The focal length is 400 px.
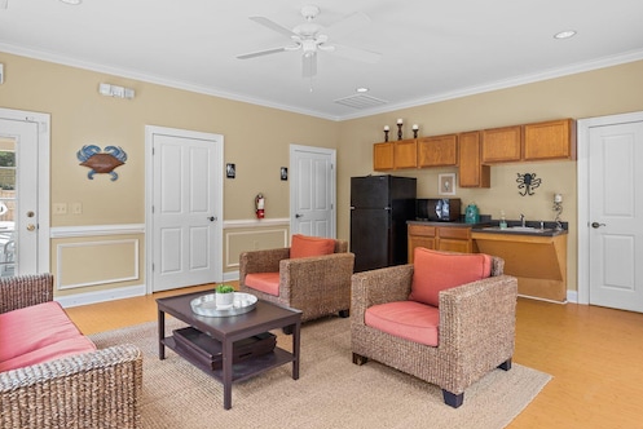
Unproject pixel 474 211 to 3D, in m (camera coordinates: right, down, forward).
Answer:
(2.04, -0.05, 5.42)

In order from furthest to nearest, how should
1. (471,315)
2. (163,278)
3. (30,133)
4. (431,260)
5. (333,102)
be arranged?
(333,102) > (163,278) > (30,133) > (431,260) > (471,315)

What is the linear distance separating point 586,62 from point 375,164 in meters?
3.00

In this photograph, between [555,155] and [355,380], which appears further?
[555,155]

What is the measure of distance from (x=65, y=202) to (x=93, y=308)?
1.22 metres

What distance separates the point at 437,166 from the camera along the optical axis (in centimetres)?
567

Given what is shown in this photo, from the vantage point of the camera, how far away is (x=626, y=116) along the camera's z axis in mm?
4306

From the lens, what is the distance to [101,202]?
462 cm

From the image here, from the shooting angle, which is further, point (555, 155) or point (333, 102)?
point (333, 102)

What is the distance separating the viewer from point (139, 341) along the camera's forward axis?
3416 millimetres

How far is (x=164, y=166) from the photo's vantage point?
5.11 m

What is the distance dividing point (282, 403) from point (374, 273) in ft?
3.51

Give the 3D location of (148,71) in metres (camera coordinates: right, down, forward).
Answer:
(-2.11, -1.75, 4.75)

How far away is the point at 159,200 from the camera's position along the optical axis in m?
5.09

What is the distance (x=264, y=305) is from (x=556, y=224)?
373 cm

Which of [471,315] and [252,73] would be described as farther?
[252,73]

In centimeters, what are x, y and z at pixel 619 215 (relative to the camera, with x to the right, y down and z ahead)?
(322, 0, 445)

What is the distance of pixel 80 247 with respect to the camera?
450 centimetres

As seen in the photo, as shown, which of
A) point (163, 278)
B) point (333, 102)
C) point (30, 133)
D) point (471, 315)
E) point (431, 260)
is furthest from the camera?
point (333, 102)

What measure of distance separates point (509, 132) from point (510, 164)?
0.46m

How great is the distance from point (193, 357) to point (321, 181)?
15.4 feet

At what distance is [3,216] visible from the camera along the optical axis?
4.01 meters

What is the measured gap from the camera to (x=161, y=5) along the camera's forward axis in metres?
3.08
